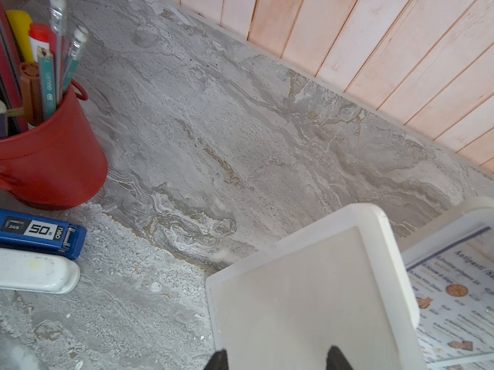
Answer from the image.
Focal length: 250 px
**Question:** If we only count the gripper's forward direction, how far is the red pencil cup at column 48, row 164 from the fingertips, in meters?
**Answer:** roughly 0.132 meters

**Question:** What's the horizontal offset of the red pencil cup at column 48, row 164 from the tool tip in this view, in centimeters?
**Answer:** left: 18.0 centimeters

